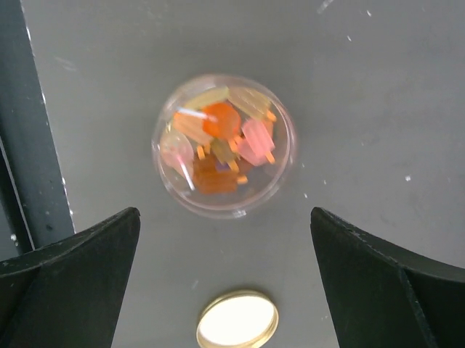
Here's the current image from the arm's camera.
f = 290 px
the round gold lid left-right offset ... right by 1.3 cm
